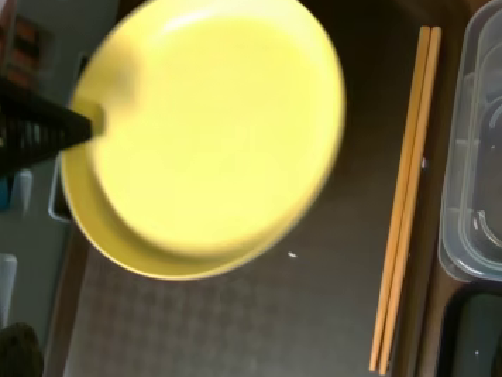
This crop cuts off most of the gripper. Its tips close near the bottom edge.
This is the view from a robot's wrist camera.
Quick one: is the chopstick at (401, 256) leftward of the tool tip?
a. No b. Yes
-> a.
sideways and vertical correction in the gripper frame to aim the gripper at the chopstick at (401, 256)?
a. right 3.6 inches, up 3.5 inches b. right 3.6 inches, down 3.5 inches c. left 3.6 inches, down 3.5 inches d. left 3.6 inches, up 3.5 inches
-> b.
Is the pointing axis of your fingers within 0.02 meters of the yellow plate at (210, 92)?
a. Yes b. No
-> b.
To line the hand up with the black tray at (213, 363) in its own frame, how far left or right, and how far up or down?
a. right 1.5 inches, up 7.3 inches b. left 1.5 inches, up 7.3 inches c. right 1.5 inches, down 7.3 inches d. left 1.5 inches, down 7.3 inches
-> d.
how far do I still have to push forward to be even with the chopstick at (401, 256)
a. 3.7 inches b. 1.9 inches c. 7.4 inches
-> c.
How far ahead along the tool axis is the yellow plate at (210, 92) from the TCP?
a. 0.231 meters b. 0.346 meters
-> a.
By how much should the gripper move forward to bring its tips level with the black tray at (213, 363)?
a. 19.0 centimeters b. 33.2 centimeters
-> a.
